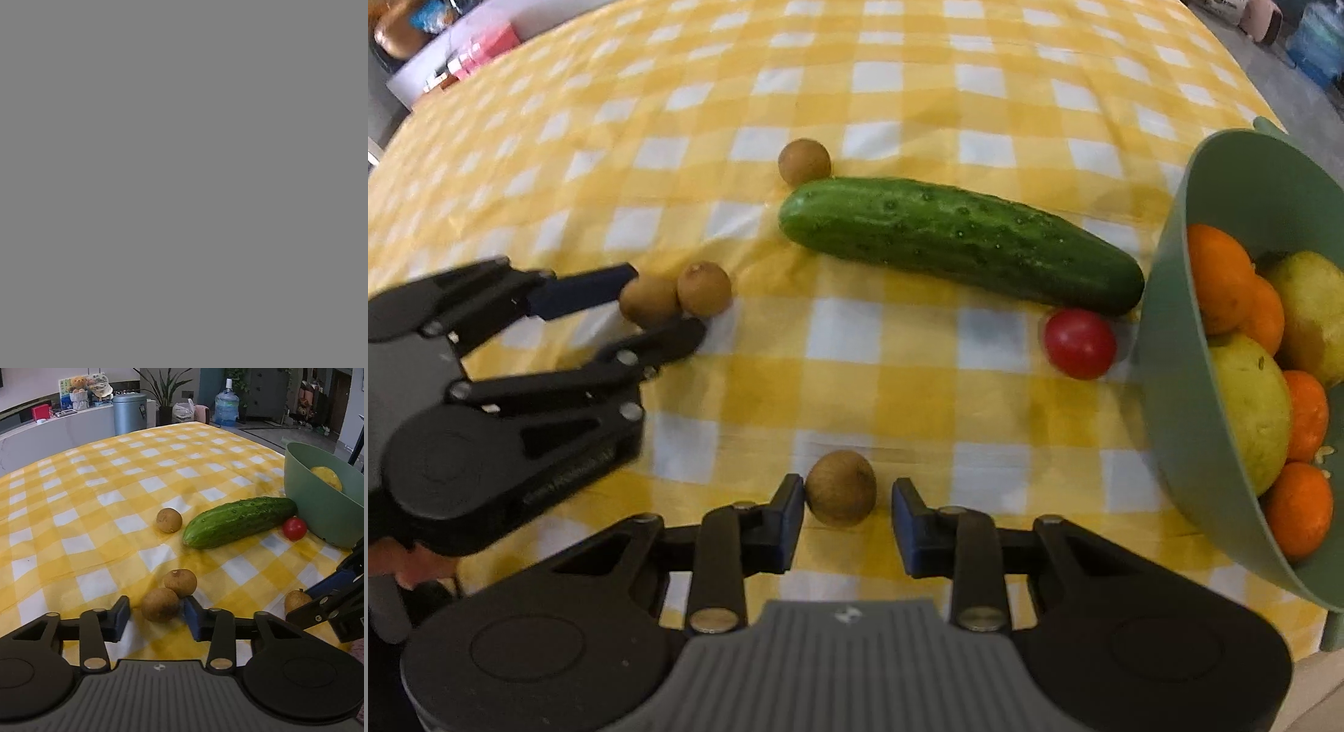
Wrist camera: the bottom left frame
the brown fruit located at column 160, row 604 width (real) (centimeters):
2.7
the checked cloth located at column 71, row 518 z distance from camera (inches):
9.4
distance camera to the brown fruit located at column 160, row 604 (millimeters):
144
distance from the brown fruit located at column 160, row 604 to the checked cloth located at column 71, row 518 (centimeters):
15.9
